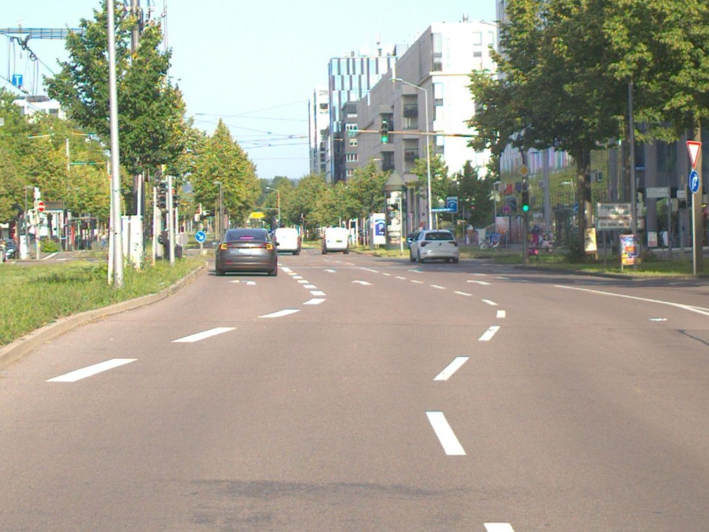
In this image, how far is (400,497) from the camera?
37.7ft

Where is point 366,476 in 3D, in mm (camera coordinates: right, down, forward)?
(70, 1209, 12393)

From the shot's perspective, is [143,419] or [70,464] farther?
[143,419]

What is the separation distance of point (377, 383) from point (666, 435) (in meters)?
4.71

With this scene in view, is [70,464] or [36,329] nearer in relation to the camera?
[70,464]

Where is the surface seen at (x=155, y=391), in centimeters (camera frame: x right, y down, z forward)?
(-168, 105, 1804)

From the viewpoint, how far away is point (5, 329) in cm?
2436

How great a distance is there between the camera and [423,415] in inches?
628

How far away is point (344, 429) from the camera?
15061mm

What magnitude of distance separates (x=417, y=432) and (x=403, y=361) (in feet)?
21.9

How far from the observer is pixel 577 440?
14276 millimetres

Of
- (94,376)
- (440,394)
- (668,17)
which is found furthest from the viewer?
(668,17)

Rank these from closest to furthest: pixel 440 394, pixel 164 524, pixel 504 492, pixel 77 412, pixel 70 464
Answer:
pixel 164 524
pixel 504 492
pixel 70 464
pixel 77 412
pixel 440 394

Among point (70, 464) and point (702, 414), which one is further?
point (702, 414)

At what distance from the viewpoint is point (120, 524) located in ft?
34.5

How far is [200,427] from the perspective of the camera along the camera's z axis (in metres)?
15.1

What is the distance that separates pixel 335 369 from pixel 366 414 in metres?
4.60

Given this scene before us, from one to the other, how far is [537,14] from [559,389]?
61795 mm

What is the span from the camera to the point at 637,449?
45.7 feet

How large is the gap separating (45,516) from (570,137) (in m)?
70.0

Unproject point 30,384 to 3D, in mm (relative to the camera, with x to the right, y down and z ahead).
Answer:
(-2811, 1021, 18559)

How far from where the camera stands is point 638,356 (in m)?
22.4

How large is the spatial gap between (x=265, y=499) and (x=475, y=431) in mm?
3771
